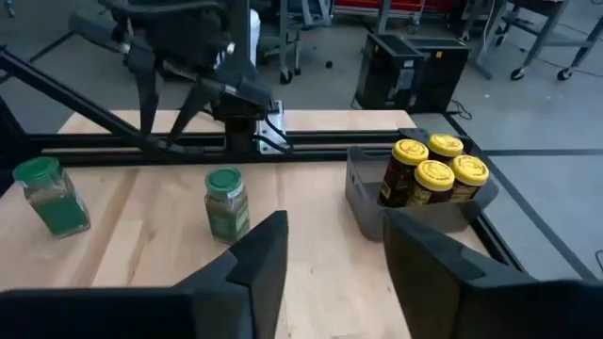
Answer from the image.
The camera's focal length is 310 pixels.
In the camera's frame, what displacement brings the dark grey tray located at (447, 217) to where the green-lidded jar located at (53, 198) is? Give left/right, up/down and forward/back. Use mm. No need to be exact. Left 510 mm, up 32 mm, back 57 mm.
From the camera's view, to reach the green lid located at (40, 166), which way must the dark grey tray located at (447, 217) travel horizontally? Left.
Tell me if the dark grey tray located at (447, 217) is up or down from the green lid in this photo. Down.
